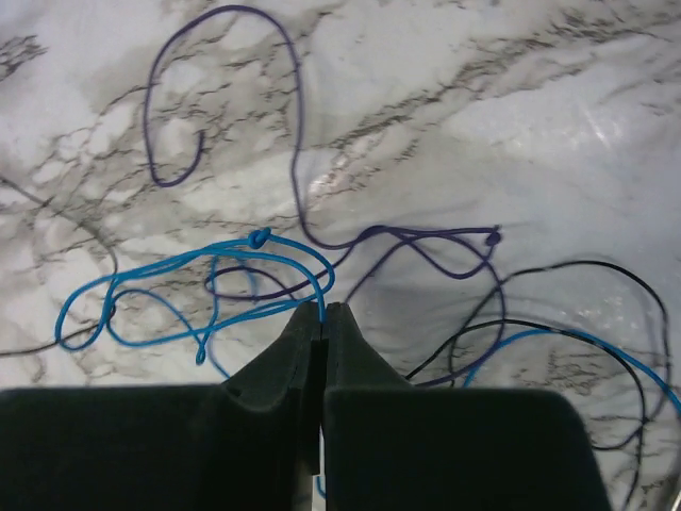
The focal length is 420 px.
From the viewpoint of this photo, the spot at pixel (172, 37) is 18.6 cm away.
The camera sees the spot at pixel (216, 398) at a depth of 3.6 cm.
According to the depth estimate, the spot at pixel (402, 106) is 16.1 cm from the camera.
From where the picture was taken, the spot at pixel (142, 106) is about 19.6 cm away.
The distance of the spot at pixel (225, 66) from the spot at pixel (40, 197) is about 13.1 cm.
